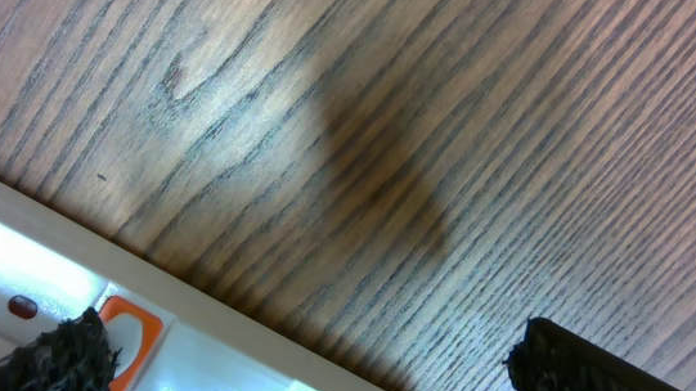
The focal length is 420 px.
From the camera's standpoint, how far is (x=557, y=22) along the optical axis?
11.3cm

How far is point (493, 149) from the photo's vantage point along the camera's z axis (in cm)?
12.0

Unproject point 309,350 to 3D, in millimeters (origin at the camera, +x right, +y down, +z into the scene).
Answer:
(-12, 46, 125)

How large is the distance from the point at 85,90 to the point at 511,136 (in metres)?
0.119

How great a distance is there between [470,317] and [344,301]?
0.127 ft

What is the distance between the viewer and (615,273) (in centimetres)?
13.0

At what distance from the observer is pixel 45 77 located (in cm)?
10.8

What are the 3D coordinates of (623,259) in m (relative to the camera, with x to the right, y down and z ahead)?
(0.081, 0.019, 0.129)

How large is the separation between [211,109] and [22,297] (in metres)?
0.065

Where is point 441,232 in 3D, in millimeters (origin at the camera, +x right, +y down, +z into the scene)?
(27, 11, 124)

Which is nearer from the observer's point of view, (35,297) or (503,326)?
(35,297)

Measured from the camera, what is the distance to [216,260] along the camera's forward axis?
0.397 feet

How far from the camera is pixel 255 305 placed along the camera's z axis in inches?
4.90

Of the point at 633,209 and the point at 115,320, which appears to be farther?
the point at 633,209

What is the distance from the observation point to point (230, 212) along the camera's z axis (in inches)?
4.66

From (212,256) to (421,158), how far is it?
0.218ft

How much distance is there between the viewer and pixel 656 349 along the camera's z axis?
13.6 centimetres

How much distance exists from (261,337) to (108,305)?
0.134ft

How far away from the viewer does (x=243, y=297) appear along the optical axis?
0.406ft

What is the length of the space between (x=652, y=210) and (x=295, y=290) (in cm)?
10.7
